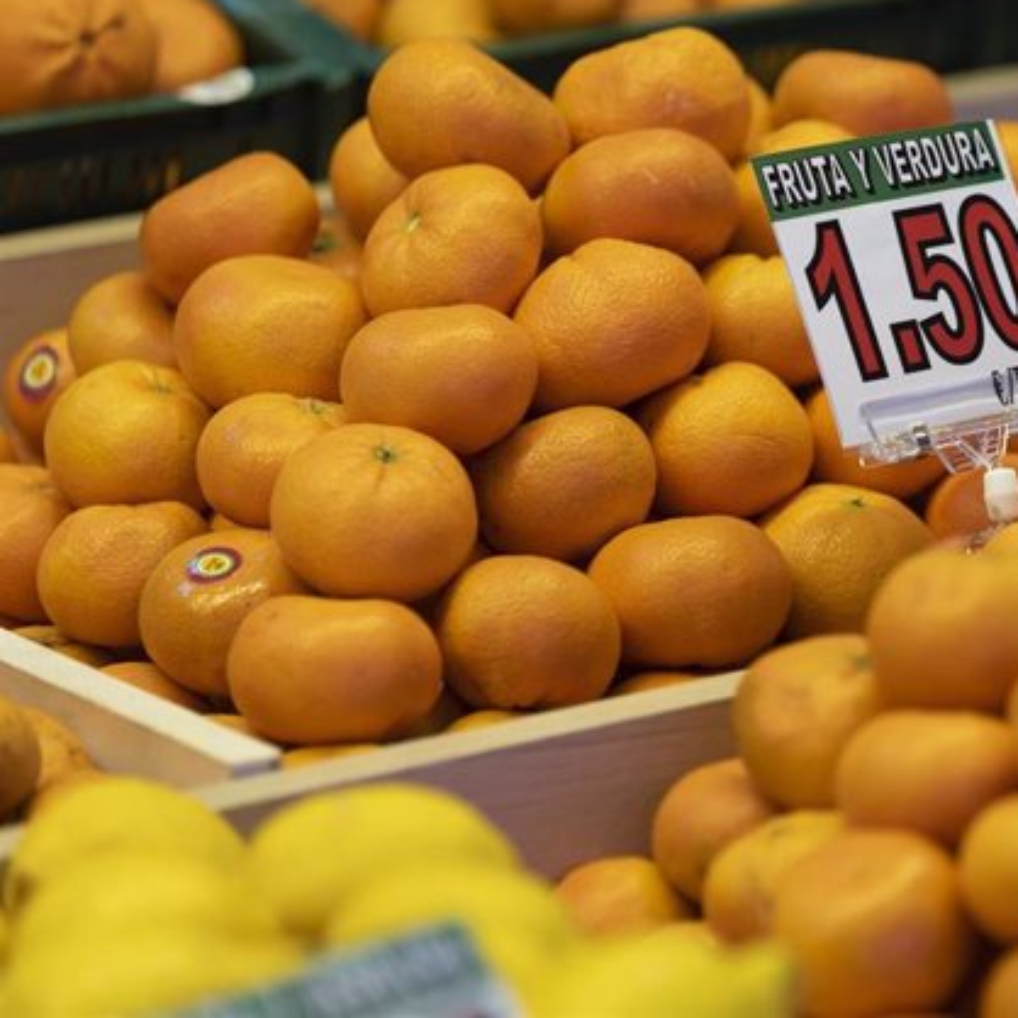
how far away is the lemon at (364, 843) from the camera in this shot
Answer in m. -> About 1.098 metres.
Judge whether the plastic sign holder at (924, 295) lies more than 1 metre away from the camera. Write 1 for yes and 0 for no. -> 1
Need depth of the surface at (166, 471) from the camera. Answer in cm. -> About 147.4 centimetres.
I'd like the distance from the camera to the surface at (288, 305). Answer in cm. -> About 146.1 centimetres.
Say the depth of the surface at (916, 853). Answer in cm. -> About 115.7 centimetres.
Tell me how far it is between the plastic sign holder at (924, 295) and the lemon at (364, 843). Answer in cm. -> About 40.9 centimetres.
